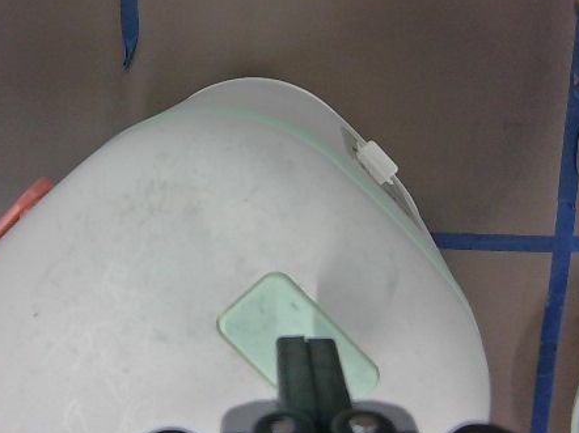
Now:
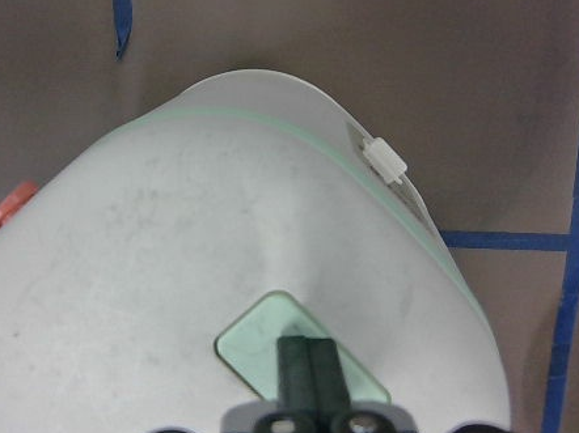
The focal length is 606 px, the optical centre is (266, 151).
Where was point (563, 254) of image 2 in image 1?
[549, 255]
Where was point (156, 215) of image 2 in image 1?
[166, 203]
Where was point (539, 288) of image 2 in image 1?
[526, 288]
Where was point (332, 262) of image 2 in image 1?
[324, 246]
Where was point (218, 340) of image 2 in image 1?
[220, 319]
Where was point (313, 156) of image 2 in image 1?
[308, 151]
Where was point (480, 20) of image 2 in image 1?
[467, 32]
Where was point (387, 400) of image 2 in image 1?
[375, 374]
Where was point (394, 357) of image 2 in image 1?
[382, 334]
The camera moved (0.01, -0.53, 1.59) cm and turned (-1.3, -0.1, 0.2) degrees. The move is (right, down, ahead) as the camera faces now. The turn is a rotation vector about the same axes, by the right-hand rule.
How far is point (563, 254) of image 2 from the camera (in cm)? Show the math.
Match in image 1: (549, 255)
Lens distortion: small
Corrected for the turn = (549, 255) rotated by (1.3, 0.1, -0.2) degrees = (550, 240)
Shift in y = 240 - 254 = -14 px
Pixels from centre = 240 - 151 = 89 px
Depth = (focal length * move down - pixels from centre * move ahead) / shift = (606 * (-0.53) - 89 * 1.59) / (-14) = (-321.18 - 141.51) / (-14) = -462.69 / (-14) = 33.0 cm
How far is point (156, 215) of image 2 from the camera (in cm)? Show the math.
Match in image 1: (166, 203)
Lens distortion: small
Corrected for the turn = (166, 203) rotated by (1.3, 0.1, -0.2) degrees = (167, 190)
Shift in y = 190 - 215 = -25 px
Pixels from centre = 190 - 151 = 39 px
Depth = (focal length * move down - pixels from centre * move ahead) / shift = (606 * (-0.53) - 39 * 1.59) / (-25) = (-321.18 - 62.01) / (-25) = -383.19 / (-25) = 15.3 cm
